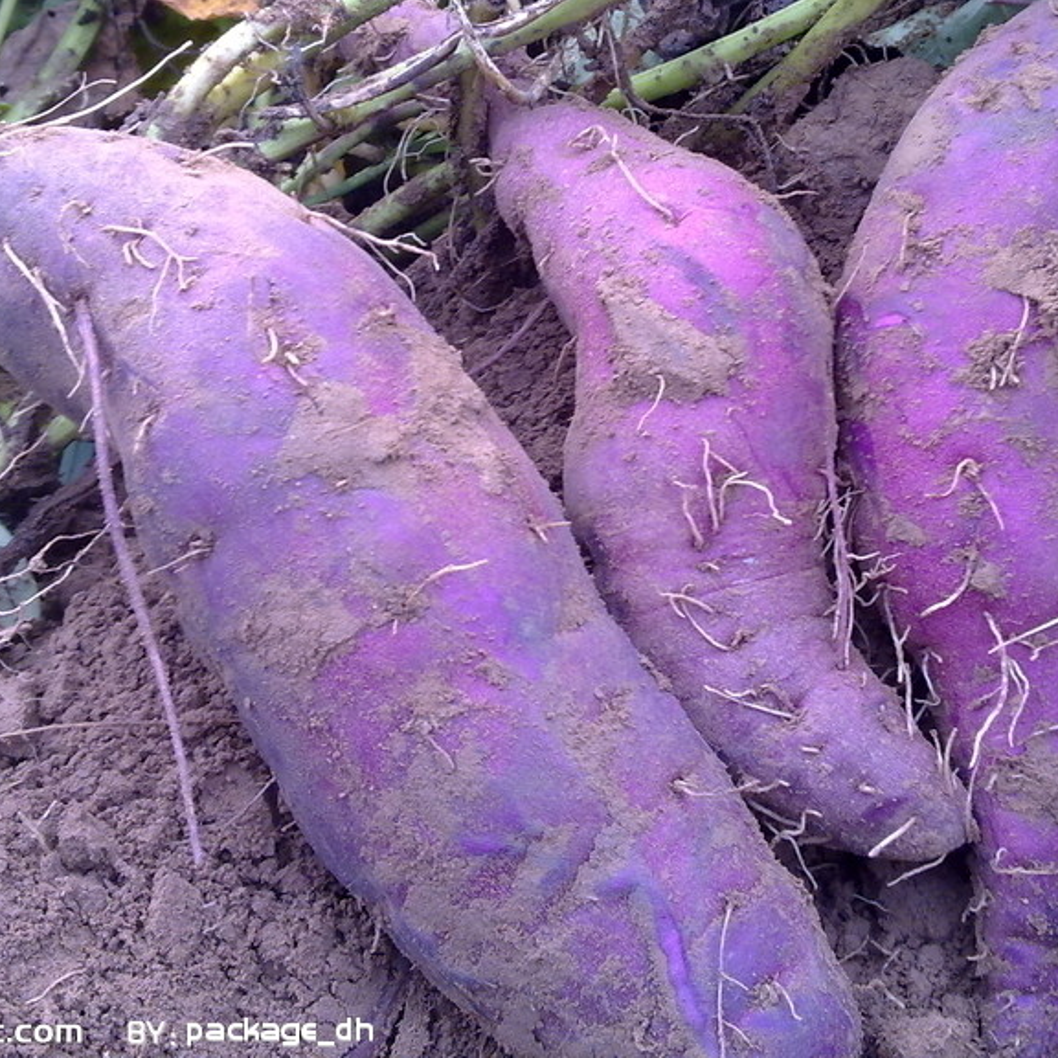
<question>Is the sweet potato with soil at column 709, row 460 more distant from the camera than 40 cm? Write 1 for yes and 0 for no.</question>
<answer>0</answer>
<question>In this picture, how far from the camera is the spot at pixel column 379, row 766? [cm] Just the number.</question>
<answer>25.8</answer>
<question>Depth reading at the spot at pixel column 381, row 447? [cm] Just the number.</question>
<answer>27.0</answer>
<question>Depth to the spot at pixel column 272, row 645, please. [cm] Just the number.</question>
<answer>26.3</answer>
